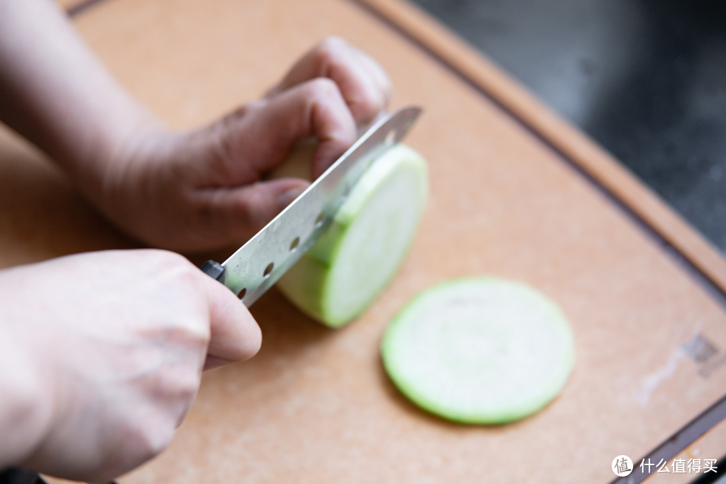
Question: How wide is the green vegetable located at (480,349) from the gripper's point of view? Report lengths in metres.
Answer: My estimate is 0.084 metres.

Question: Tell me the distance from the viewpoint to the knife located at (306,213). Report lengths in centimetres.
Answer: I'd estimate 38.8 centimetres.

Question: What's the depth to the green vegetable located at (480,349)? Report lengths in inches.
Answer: Depth: 17.6 inches.

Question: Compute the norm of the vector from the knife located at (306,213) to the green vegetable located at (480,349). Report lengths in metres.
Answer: roughly 0.110 metres

